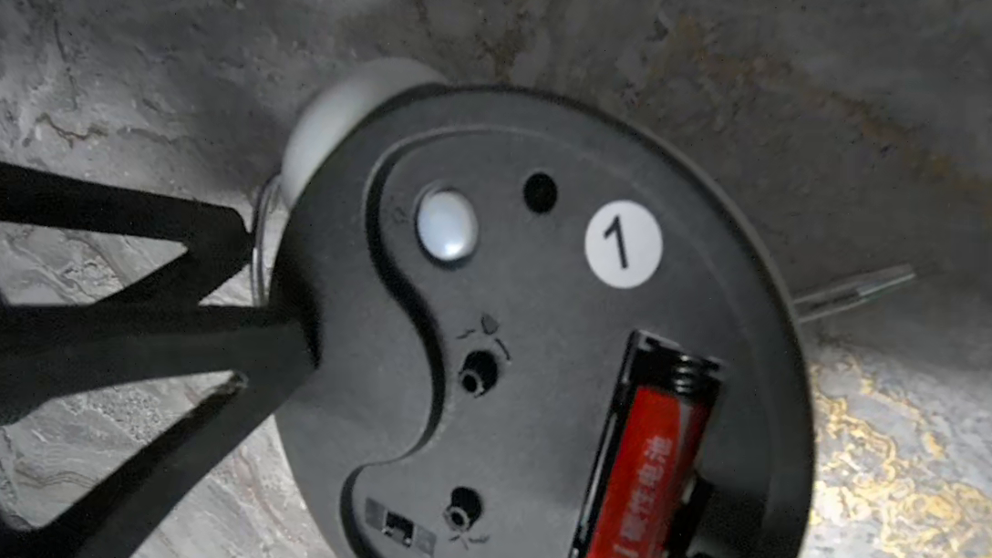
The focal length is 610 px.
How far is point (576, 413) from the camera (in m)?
0.111
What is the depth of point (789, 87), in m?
0.127
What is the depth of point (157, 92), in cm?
21.1
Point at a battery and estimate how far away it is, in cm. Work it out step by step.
Location: (673, 387)
Endpoints: (594, 493), (671, 517)
Size in pixels = sqrt((671 - 594)**2 + (517 - 493)**2) = 81 px
Physical size ~ 1.4 cm
Distance from the camera = focal length * physical size / size in pixels = 610 * 1.4 / 81 = 10.5 cm
